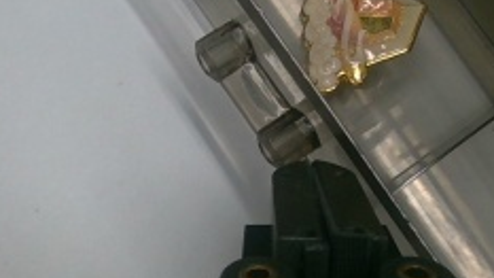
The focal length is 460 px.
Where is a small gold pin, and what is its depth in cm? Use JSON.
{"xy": [361, 26], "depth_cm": 11.6}
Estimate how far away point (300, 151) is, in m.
0.098
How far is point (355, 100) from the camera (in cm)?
12.7
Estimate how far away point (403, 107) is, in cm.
12.8
